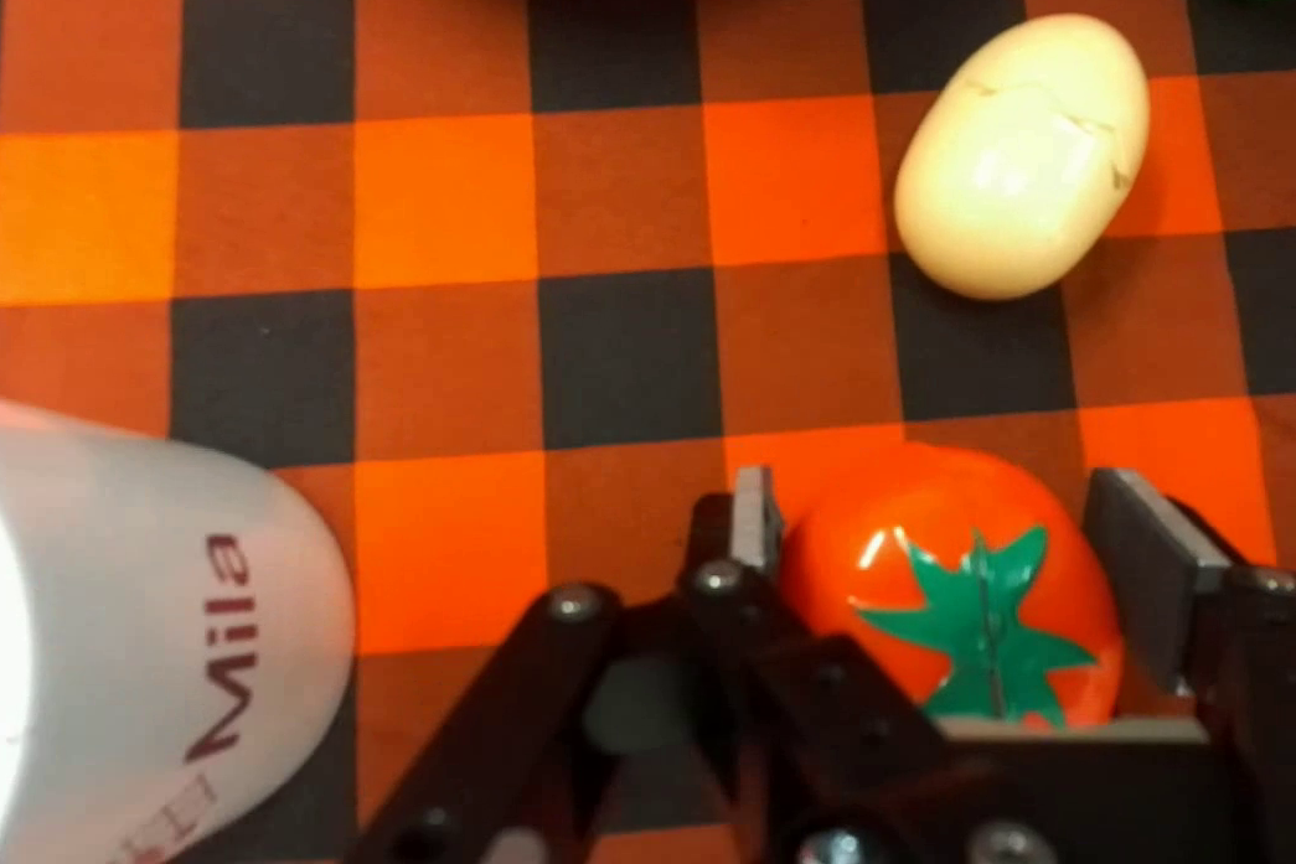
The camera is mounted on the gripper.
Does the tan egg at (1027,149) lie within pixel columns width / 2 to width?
Yes.
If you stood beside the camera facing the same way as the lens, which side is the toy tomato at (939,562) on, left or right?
Right.
